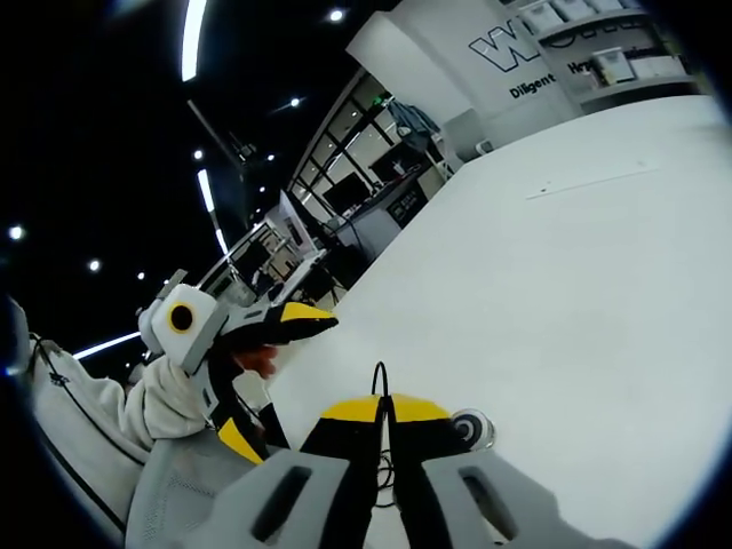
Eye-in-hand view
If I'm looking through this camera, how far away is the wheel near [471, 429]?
5.8in
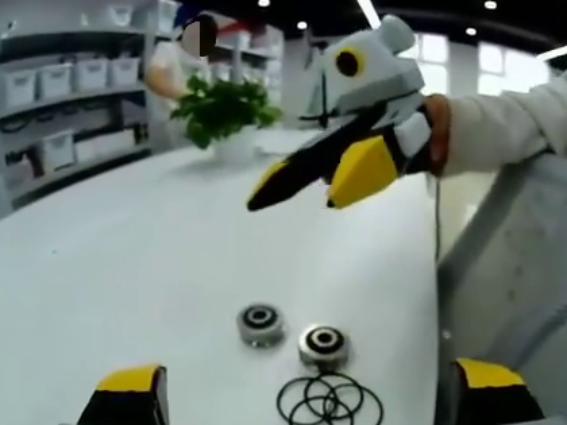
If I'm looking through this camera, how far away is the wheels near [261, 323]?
9.2in
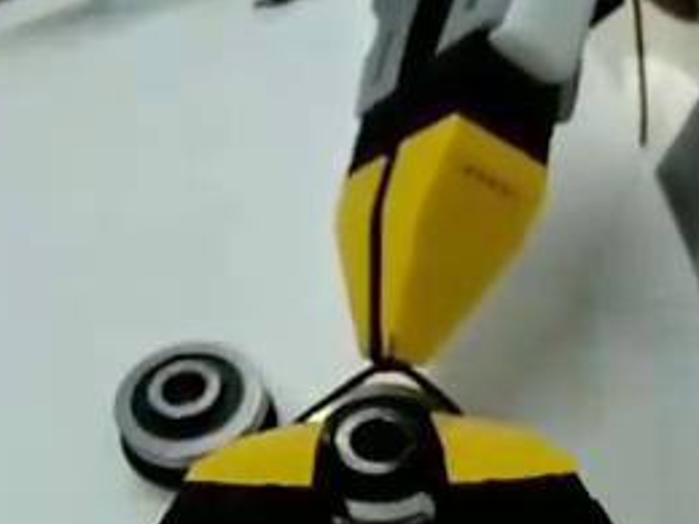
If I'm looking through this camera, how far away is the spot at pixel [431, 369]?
6.9in
